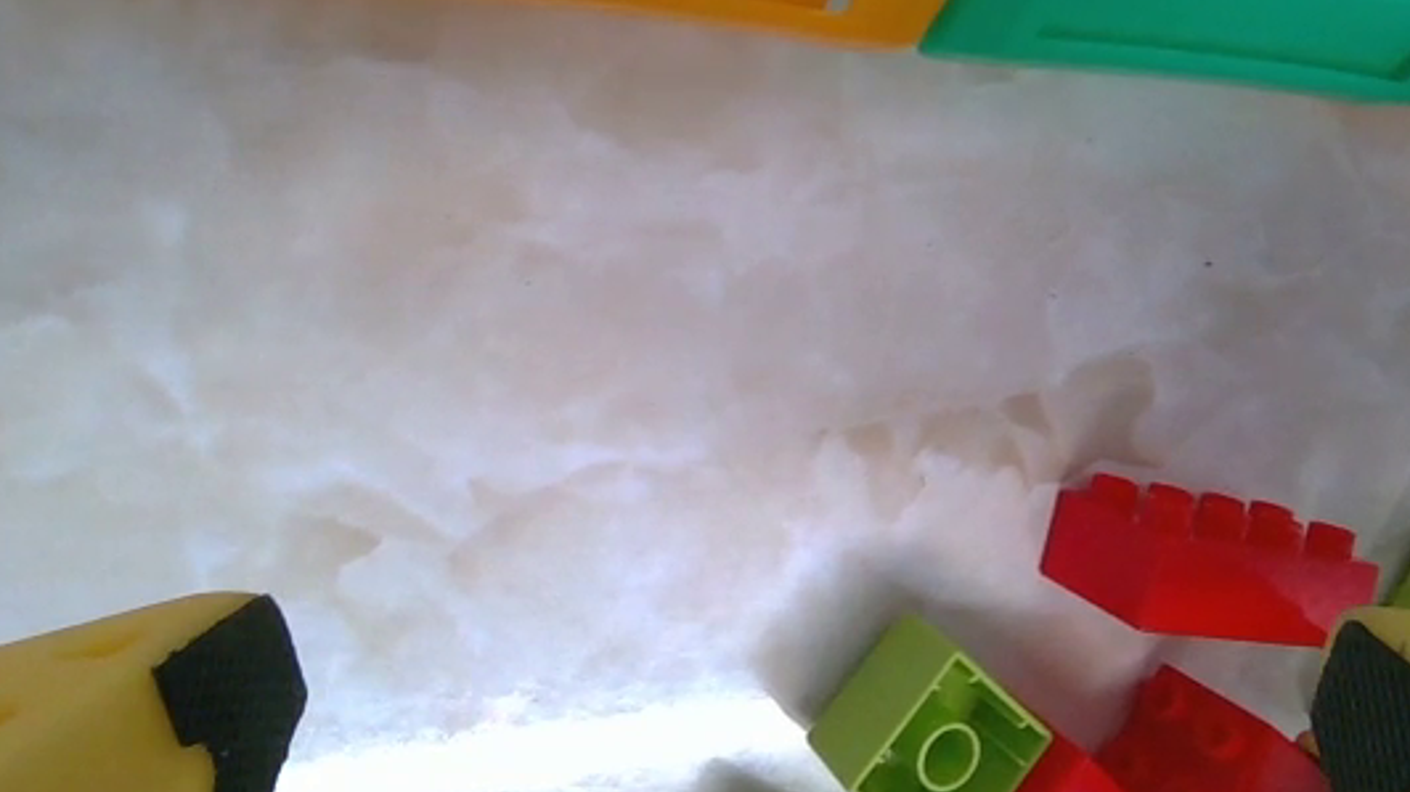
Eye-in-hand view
> If a visual-servo error is the light green lego located at (921, 735)'s pixel position minus the small red lego located at (1215, 568)'s, does the x part of that error point left or right?
[A] right
[B] left
B
> To slide the light green lego located at (921, 735) horizontally in the image until it touches the small red lego located at (1215, 568), which way does the light green lego located at (921, 735) move, left or right?
[A] right
[B] left
A
> After rotating the image 180 degrees, would the small red lego located at (1215, 568) be shown higher than the light green lego located at (921, 735)?
[A] no
[B] yes
A
